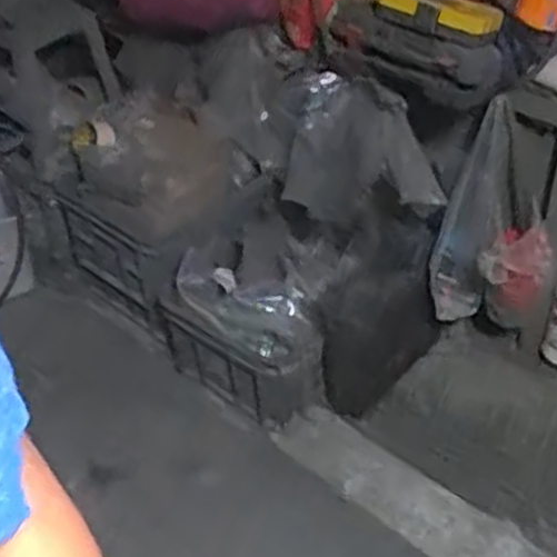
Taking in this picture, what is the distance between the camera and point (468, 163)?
1.495 metres

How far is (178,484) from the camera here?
153.3 cm

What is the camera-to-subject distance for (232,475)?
5.069 ft

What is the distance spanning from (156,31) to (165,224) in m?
0.369

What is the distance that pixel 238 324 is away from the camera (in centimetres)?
154.1

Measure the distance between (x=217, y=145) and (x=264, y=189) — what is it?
13.1 centimetres

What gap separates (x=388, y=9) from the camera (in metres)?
1.344

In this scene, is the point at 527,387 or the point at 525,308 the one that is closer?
the point at 525,308

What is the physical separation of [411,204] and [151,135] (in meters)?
0.530

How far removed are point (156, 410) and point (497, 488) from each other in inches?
27.21

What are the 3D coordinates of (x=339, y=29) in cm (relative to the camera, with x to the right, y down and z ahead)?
(9.9, -40.3, 135.1)

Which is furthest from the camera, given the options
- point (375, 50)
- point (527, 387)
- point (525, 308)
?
point (527, 387)

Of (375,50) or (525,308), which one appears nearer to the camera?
(375,50)

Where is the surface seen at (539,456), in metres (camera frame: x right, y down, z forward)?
(0.508, 0.345, 1.650)

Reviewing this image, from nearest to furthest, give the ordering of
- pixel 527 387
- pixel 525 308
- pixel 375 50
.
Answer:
pixel 375 50 < pixel 525 308 < pixel 527 387

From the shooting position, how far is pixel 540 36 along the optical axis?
4.245ft

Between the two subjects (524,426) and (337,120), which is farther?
(524,426)

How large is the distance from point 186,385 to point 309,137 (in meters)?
0.550

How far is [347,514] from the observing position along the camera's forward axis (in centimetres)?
147.8

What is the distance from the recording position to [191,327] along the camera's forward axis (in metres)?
1.563

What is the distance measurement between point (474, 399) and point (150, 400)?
0.651 metres

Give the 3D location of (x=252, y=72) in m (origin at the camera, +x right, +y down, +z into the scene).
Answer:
(-0.048, -0.387, 1.575)

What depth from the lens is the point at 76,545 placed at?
368mm
